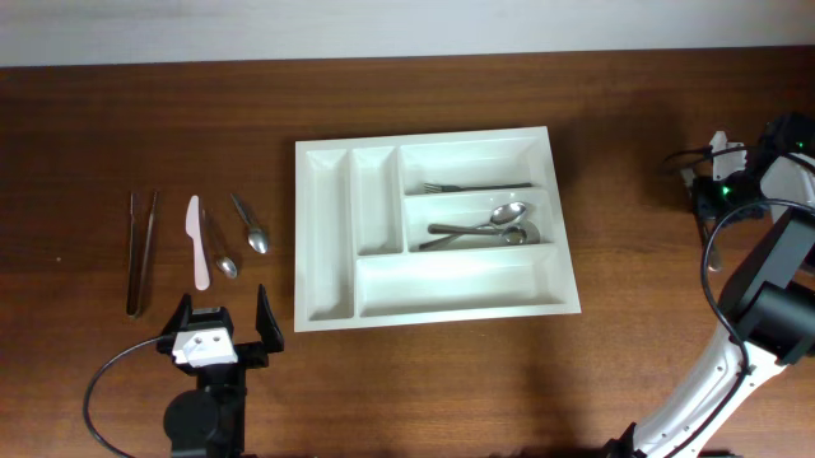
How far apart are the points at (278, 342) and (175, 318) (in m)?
0.132
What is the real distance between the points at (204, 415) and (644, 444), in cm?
49.0
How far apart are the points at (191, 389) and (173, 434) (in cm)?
4.6
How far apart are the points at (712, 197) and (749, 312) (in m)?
0.376
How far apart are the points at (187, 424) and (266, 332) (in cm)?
15.6
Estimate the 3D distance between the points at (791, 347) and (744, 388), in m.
0.066
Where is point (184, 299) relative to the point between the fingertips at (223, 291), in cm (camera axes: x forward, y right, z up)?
-1.4, -4.7, -0.8
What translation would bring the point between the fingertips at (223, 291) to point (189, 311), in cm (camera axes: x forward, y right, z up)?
-0.4, -4.4, -2.5
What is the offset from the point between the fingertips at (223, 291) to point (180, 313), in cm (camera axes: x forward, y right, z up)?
-3.3, -4.4, -2.4
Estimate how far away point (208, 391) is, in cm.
60.8
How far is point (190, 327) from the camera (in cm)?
76.6
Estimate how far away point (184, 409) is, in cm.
60.0
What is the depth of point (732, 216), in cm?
88.7
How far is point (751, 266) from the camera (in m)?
0.581
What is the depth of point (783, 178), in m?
0.681
